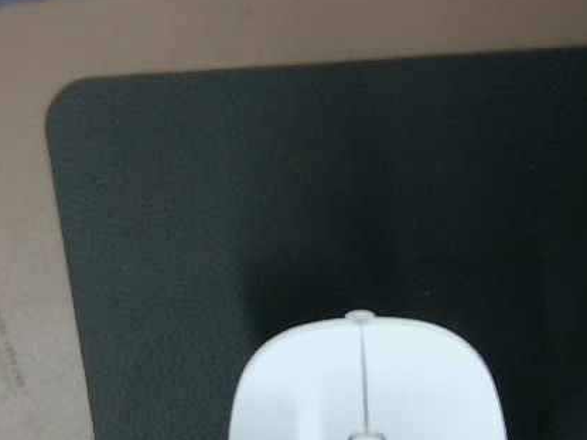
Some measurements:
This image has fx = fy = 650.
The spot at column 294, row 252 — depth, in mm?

154

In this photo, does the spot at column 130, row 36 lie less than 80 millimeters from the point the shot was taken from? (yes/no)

no

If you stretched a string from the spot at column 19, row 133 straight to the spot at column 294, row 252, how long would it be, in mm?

68

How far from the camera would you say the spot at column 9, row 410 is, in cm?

16.4

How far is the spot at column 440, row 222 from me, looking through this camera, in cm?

15.2

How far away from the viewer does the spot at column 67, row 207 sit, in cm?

15.4

